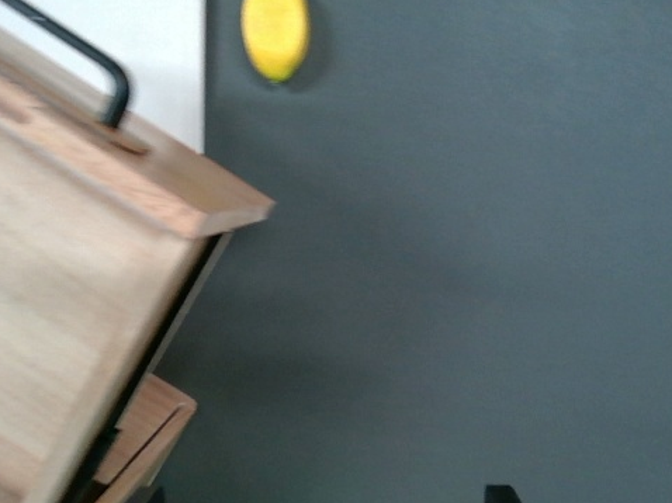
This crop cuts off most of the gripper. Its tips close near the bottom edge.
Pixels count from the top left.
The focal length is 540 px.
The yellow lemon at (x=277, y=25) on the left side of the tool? Yes
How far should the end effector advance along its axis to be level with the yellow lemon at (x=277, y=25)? 341 millimetres
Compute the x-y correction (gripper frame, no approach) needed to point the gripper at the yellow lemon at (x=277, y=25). Left by 57 millimetres; up by 255 millimetres
